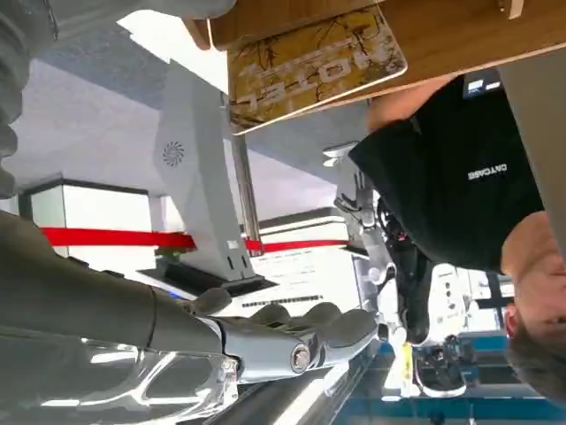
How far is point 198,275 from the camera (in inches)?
48.93

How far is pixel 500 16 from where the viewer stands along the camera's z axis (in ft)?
0.481

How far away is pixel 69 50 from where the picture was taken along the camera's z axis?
1529mm

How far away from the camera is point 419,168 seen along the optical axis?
719 mm

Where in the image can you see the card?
(314, 65)
